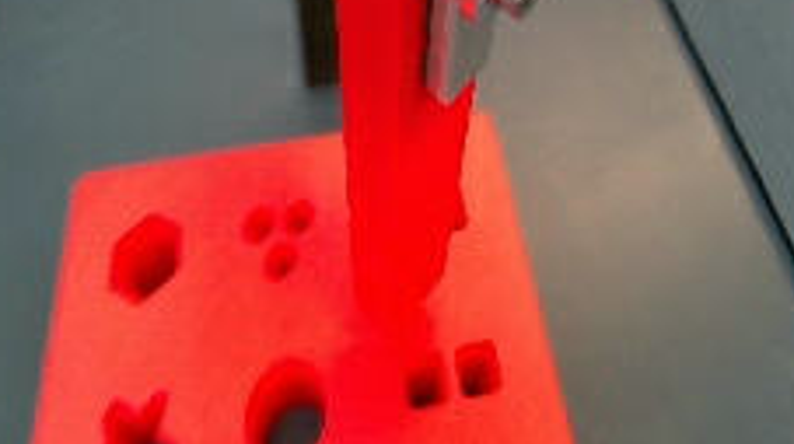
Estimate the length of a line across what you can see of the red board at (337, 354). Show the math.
True span ≈ 22.8 cm
Edges: (50, 354), (547, 354)
Span in the image = 547 - 50 = 497 px
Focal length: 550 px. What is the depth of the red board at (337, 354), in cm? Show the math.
Distance = focal length * true span / span in the image = 550 * 22.8 / 497 = 25.2 cm
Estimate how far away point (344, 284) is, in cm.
26.7
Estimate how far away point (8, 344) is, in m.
0.30
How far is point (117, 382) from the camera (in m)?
0.24
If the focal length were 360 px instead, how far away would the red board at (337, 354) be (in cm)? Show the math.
Distance = focal length * true span / span in the image = 360 * 22.8 / 497 = 16.5 cm
